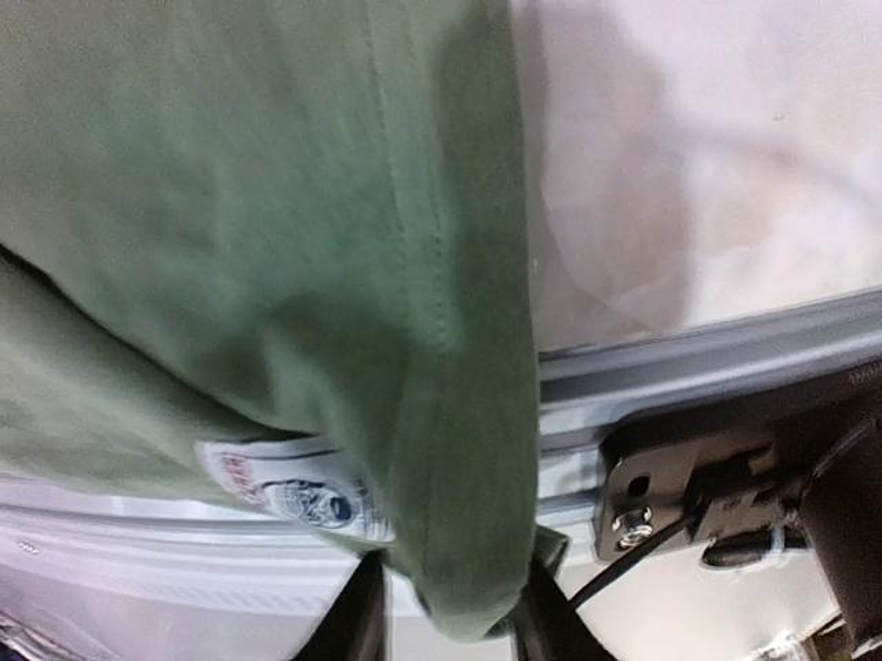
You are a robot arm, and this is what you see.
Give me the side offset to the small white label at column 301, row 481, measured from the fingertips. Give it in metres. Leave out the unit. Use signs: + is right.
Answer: -0.034
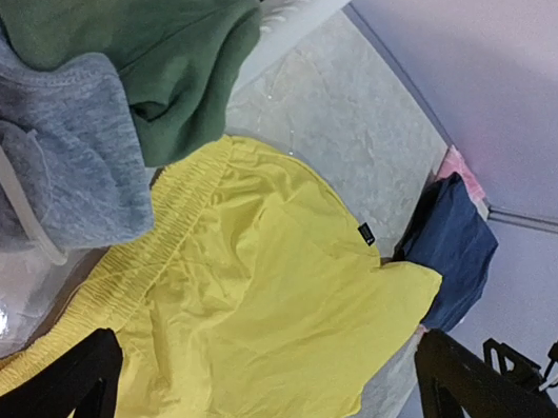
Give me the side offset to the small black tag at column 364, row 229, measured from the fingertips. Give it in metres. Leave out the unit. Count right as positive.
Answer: +0.125
